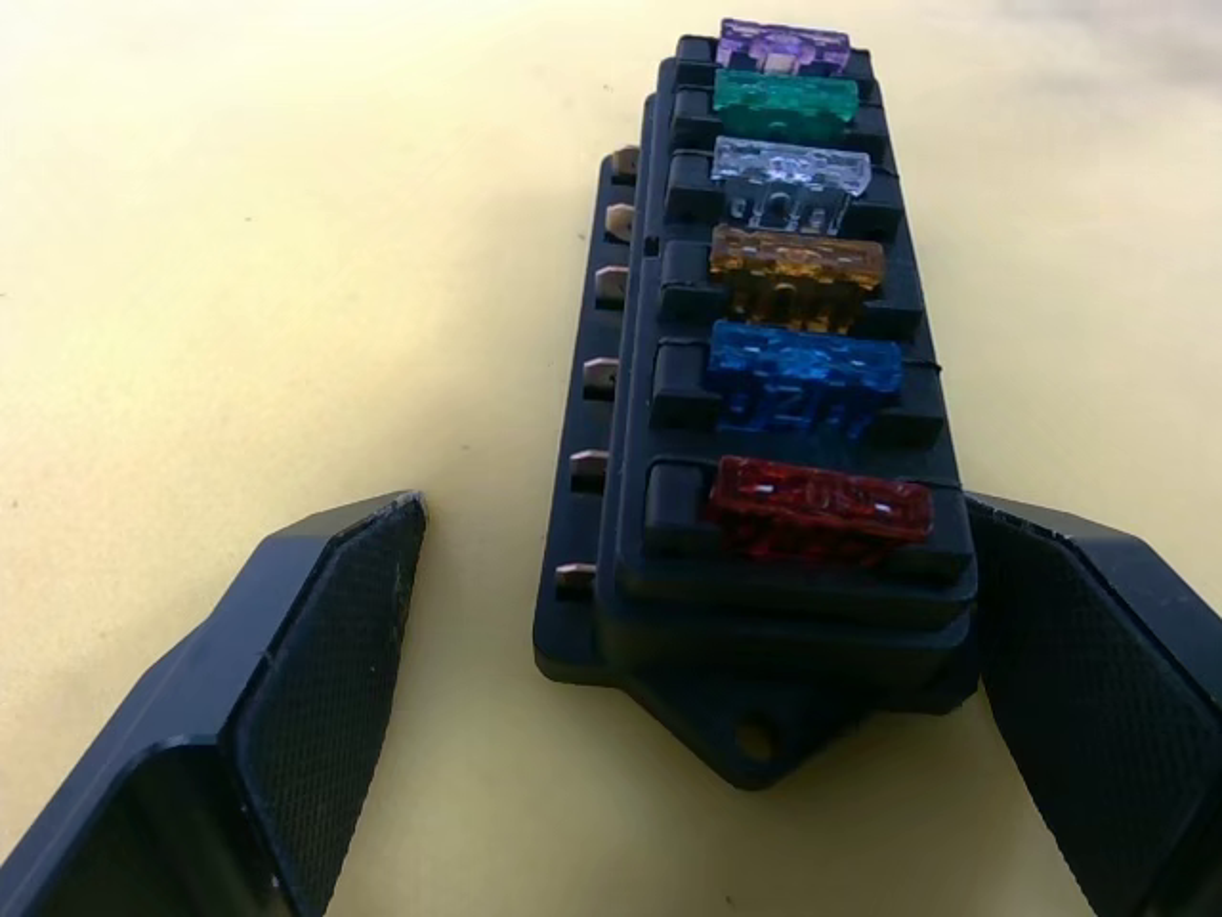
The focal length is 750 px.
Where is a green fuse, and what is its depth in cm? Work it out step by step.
Pixel: (760, 106)
Edges: (712, 101), (853, 114)
Span in the image = √((853 − 712)² + (114 − 101)²) = 142 px
Actual span ≈ 2.0 cm
Distance from the camera = focal length × actual span ÷ span in the image = 750 × 2.0 ÷ 142 = 10.6 cm
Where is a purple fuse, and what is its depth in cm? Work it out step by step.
Pixel: (778, 48)
Edges: (718, 42), (849, 57)
Span in the image = √((849 − 718)² + (57 − 42)²) = 132 px
Actual span ≈ 2.0 cm
Distance from the camera = focal length × actual span ÷ span in the image = 750 × 2.0 ÷ 132 = 11.4 cm
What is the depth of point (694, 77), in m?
0.12
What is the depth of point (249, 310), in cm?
12.2
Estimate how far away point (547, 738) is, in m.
0.09
